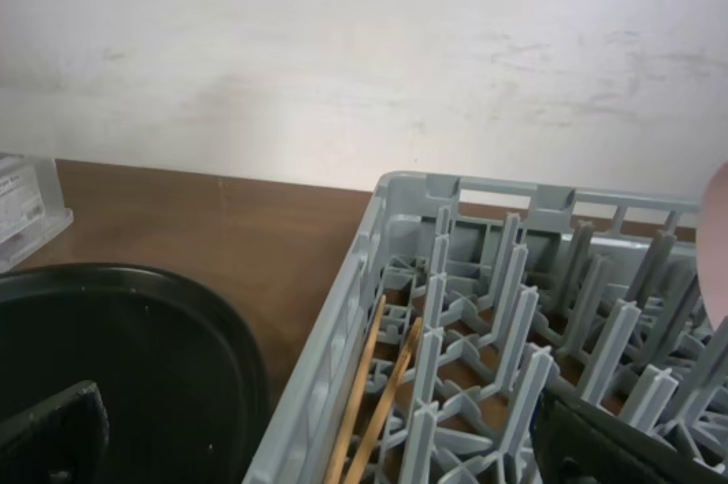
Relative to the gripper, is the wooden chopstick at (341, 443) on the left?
No.
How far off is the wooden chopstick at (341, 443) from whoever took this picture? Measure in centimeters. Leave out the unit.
25.2
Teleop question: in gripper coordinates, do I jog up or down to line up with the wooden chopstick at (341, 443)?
down
